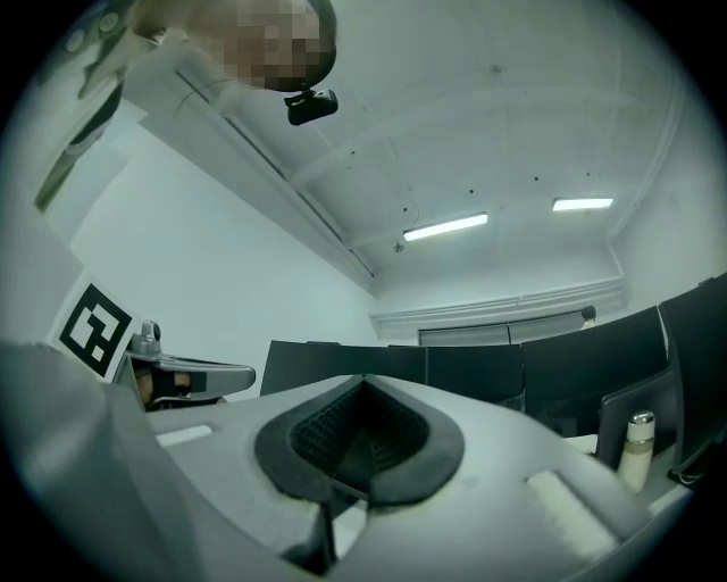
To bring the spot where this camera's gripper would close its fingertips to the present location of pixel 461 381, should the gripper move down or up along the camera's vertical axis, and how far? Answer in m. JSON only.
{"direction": "down", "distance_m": 0.280}

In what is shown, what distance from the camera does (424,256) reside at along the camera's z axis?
3425mm

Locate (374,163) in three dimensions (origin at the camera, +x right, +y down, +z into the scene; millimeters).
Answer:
(149, -1725, 1999)

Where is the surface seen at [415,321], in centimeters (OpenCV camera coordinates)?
(102.4, 59.3, 327.7)

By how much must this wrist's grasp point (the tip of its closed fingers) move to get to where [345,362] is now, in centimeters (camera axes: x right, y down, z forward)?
(-3.1, 10.4, 25.7)

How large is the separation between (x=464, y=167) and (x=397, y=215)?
4.153 ft

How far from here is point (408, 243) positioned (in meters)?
3.19

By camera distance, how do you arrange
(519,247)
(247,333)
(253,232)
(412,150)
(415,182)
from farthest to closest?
(519,247), (415,182), (412,150), (253,232), (247,333)

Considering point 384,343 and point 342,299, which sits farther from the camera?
point 384,343

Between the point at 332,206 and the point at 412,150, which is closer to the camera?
the point at 412,150

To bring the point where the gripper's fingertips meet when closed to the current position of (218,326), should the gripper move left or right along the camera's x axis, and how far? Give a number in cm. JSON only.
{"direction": "left", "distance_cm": 114.6}

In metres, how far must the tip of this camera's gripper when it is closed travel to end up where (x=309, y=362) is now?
0.37

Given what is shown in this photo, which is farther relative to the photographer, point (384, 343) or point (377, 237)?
point (384, 343)

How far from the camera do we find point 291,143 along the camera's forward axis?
1.78 meters

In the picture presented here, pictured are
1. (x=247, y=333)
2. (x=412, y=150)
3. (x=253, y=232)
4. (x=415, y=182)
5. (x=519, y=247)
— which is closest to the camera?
(x=247, y=333)

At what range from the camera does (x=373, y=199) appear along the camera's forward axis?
99.76 inches

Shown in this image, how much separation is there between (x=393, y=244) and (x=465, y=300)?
1698mm

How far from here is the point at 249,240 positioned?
1471 mm

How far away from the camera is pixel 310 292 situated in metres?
2.12

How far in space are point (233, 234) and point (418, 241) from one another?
2.89 metres

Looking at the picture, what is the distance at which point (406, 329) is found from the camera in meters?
3.42

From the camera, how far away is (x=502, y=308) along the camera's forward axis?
2.50 m

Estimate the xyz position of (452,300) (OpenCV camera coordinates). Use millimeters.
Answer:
(1609, 173, 2883)

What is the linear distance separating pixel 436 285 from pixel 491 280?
3.298ft

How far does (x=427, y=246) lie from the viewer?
315.9 cm

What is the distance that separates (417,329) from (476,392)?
9.471 ft

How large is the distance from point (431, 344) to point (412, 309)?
2.883ft
